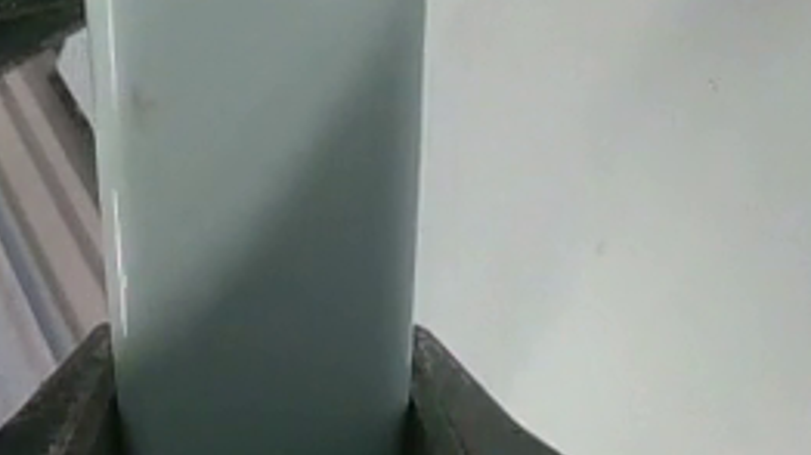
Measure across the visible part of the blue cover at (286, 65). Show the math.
Real size ≈ 3.1 cm
Opposite edges: (94, 65), (422, 65)
Size in the image = 422 - 94 = 328 px
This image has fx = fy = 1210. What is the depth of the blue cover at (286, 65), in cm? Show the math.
Depth = focal length × real size / size in the image = 1210 × 3.1 / 328 = 11.4 cm
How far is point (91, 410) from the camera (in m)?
0.11
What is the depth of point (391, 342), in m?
0.12
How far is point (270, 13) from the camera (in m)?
0.11
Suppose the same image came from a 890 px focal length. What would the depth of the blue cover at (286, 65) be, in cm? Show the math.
Depth = focal length × real size / size in the image = 890 × 3.1 / 328 = 8.4 cm
